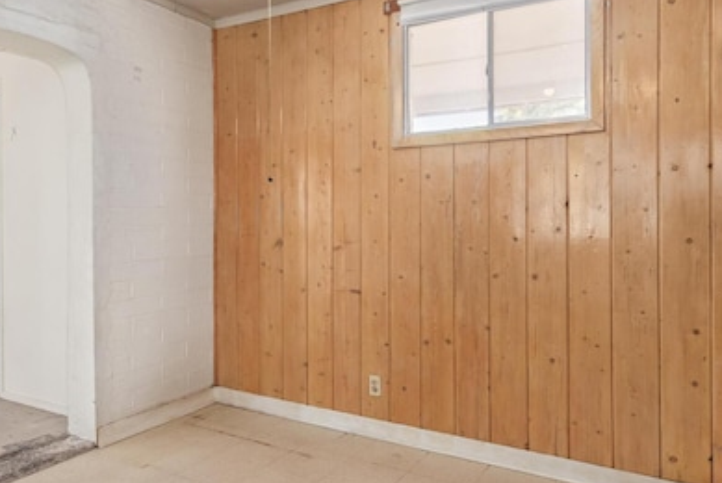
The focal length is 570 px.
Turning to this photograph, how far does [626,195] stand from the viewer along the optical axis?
2.66 meters

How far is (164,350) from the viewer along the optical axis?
3470 mm

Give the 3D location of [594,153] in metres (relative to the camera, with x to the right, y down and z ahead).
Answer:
(1.07, -0.41, 2.70)

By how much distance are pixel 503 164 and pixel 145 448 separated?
2.42 m

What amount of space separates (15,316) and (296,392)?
77.4 inches

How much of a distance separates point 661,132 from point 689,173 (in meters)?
0.21

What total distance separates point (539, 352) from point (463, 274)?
1.71 feet

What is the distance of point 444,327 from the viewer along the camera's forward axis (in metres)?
3.09

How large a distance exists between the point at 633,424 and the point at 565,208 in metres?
1.01

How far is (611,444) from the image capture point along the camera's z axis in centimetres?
273

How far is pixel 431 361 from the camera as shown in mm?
3126

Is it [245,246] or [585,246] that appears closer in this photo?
[585,246]

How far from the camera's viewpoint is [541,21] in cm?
280

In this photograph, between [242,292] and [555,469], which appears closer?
[555,469]

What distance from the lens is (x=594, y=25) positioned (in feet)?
8.74

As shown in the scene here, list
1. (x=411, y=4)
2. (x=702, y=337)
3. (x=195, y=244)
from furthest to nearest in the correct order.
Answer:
(x=195, y=244)
(x=411, y=4)
(x=702, y=337)

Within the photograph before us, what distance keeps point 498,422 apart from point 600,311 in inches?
30.0

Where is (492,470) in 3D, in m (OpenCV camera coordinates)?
(0.64, 1.13, 2.92)

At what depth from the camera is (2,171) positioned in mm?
3700

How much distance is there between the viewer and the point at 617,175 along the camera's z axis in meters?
2.67

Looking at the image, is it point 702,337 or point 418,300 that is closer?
point 702,337

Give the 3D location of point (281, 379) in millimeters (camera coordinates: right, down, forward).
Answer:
(-516, 872, 3598)

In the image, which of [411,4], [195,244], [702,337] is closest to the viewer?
[702,337]
